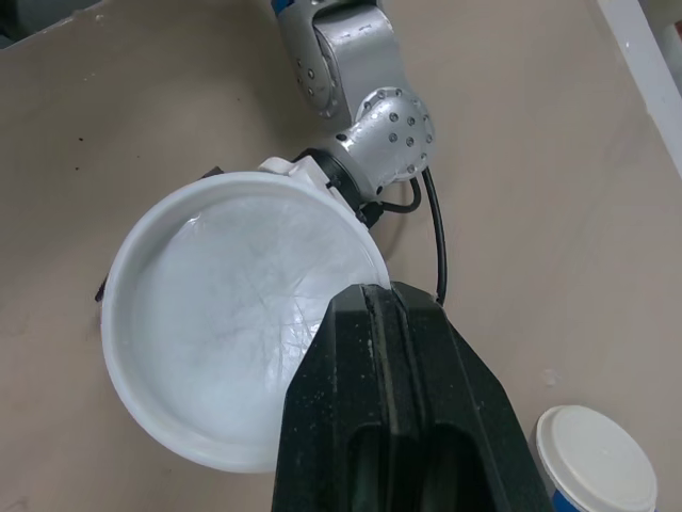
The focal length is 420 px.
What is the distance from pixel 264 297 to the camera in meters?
0.106

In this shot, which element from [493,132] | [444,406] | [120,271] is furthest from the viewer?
[493,132]

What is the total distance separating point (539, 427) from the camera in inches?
13.83

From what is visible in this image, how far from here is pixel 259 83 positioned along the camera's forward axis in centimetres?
25.6

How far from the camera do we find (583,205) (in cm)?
41.7

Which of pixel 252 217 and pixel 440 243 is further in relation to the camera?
pixel 440 243

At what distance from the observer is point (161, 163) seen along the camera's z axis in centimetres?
22.3

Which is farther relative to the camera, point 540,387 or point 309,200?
point 540,387

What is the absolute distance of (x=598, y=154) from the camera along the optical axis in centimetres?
44.0

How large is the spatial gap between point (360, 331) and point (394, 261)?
0.227 meters

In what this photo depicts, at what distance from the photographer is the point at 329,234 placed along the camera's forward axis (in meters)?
0.107

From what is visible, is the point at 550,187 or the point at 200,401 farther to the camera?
the point at 550,187

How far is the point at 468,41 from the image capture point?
1.153 ft

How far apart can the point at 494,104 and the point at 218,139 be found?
0.246 metres

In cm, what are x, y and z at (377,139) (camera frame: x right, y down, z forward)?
(1.9, -6.4, 22.7)

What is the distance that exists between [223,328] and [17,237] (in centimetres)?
14.9

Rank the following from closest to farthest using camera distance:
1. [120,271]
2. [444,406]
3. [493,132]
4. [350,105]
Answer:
[444,406]
[120,271]
[350,105]
[493,132]

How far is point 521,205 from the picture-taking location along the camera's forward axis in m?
0.367

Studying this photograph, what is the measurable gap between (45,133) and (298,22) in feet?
0.459

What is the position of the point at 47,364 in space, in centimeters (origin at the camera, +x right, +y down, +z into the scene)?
(-13.6, 4.9, 19.0)

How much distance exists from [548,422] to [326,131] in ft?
0.996

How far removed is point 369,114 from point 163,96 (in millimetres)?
112

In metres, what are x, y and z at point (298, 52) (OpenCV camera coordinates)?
(-0.025, -0.118, 0.240)
